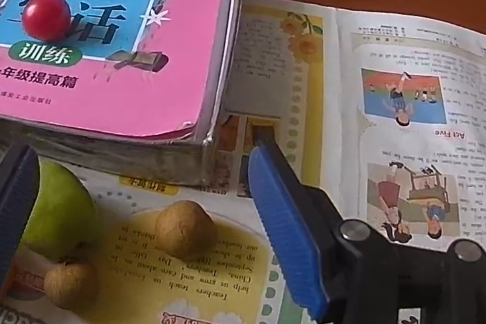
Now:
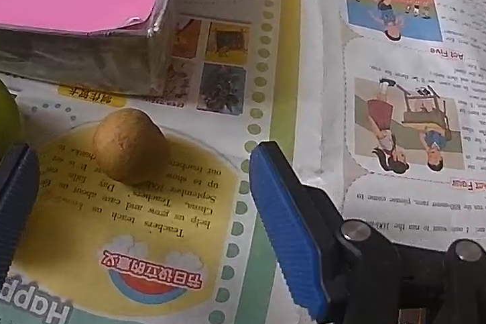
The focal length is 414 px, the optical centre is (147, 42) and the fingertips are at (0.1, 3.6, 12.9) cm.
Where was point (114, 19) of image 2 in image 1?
[168, 123]
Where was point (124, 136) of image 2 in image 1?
[184, 225]
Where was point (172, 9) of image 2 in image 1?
[218, 113]
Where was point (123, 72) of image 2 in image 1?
[178, 169]
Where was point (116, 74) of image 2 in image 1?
[173, 170]
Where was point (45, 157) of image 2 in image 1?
[112, 236]
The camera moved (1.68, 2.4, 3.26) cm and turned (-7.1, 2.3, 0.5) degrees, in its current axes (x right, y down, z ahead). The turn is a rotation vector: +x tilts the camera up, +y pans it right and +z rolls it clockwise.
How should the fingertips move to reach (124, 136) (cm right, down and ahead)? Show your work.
Match in image 1: (184, 225)
Lens distortion: too large to triangulate
Depth by eye ≈ 13.7 cm
Right of the camera = (x − centre x) × depth ÷ focal length = (124 − 147) × 13.7 ÷ 414 = -0.8 cm
Down from the camera = (y − centre y) × depth ÷ focal length = (136 − 42) × 13.7 ÷ 414 = 3.1 cm
Offset = (right, down, depth) − fingertips = (-0.8, 3.1, 13.7) − (0.1, 3.6, 12.9) = (-0.9, -0.5, 0.8) cm
If I closed now, would that point be between the fingertips? maybe
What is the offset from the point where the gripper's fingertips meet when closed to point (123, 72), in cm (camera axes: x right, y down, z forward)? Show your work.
Match in image 1: (178, 169)
Lens distortion: too large to triangulate
Depth by eye ≈ 16.0 cm
Right of the camera = (x − centre x) × depth ÷ focal length = (123 − 147) × 16.0 ÷ 414 = -0.9 cm
Down from the camera = (y − centre y) × depth ÷ focal length = (72 − 42) × 16.0 ÷ 414 = 1.2 cm
Offset = (right, down, depth) − fingertips = (-0.9, 1.2, 16.0) − (0.1, 3.6, 12.9) = (-1.0, -2.4, 3.1) cm
If I closed now, would that point be between the fingertips? no
